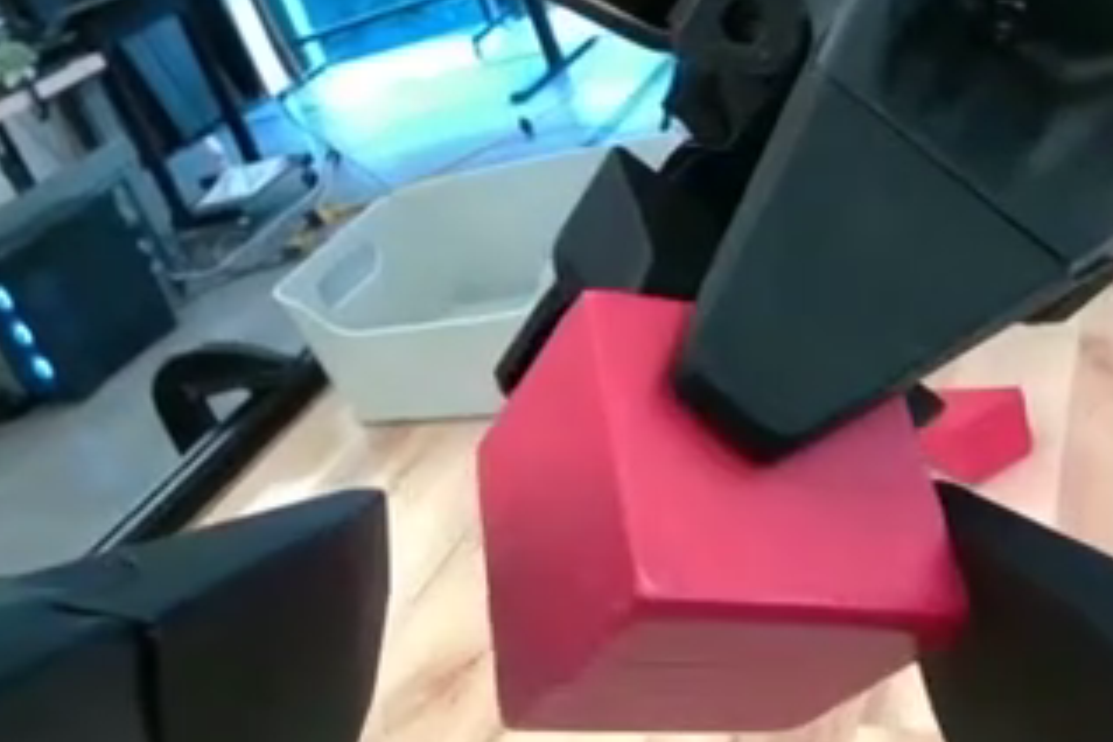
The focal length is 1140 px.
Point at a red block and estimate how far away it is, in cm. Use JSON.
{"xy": [719, 586], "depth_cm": 8.4}
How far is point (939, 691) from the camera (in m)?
0.096
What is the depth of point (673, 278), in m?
0.154
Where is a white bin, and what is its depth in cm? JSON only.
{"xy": [362, 295], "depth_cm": 63.2}
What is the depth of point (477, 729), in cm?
37.2
